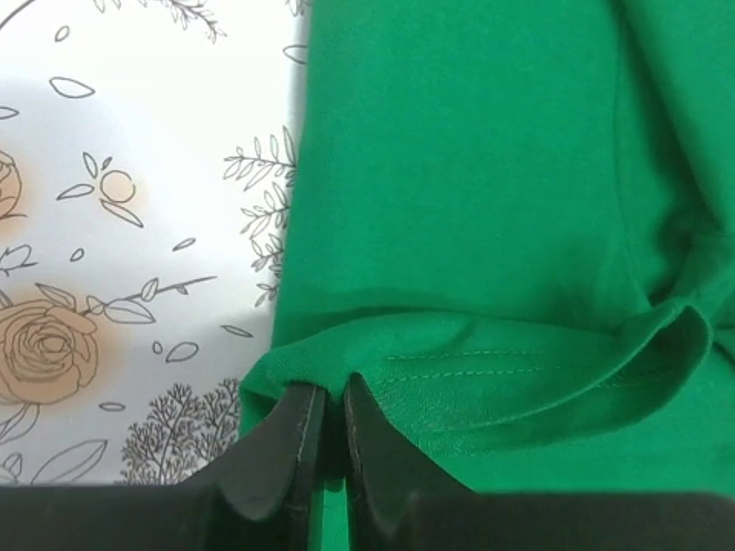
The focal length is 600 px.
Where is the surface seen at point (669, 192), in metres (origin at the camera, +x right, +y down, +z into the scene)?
(0.095, -0.026, 0.195)

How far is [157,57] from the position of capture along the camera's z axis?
13.9cm

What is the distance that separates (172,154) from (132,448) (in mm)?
76

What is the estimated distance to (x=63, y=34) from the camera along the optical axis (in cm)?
13.1

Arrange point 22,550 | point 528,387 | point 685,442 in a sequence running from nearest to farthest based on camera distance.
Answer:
point 22,550, point 528,387, point 685,442

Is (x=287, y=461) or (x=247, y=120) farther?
(x=247, y=120)

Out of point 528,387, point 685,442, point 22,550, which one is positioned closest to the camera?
point 22,550

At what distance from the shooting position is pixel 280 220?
0.157 meters

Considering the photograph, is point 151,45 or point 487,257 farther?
point 487,257

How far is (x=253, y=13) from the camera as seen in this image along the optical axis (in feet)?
0.480

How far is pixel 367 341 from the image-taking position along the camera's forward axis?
0.512 ft

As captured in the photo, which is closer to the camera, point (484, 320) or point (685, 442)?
point (484, 320)

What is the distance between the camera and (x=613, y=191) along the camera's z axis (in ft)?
0.625

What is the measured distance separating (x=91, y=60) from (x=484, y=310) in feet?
0.400

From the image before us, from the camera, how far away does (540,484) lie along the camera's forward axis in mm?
196

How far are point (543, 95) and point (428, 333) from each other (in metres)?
0.076

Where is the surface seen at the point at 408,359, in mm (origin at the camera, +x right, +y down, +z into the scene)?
(11, 24, 168)

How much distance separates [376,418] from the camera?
0.357 feet

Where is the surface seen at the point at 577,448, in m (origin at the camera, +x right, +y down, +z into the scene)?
(0.069, 0.057, 0.198)

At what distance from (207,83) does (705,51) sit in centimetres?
14.1

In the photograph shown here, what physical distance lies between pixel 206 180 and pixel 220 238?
15 mm

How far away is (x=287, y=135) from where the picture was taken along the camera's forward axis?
154mm

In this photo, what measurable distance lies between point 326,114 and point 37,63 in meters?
0.067
